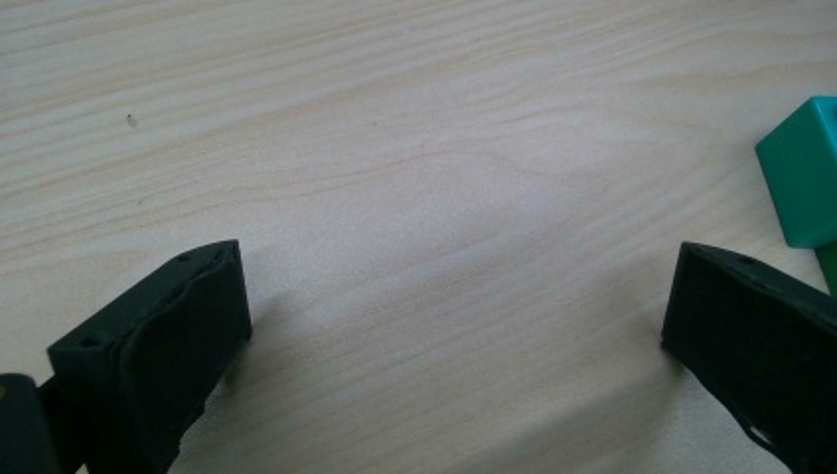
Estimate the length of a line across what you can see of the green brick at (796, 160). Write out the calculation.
Real size ≈ 3.3 cm
Opposite edges: (796, 111), (796, 245)
Size in pixels = 245 - 111 = 134 px
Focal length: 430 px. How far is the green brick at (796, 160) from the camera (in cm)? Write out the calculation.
Depth = focal length * real size / size in pixels = 430 * 3.3 / 134 = 10.6 cm
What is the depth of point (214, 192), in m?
0.113
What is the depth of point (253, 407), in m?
0.089
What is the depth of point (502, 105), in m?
0.125
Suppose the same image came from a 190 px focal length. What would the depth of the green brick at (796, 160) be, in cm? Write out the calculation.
Depth = focal length * real size / size in pixels = 190 * 3.3 / 134 = 4.7 cm
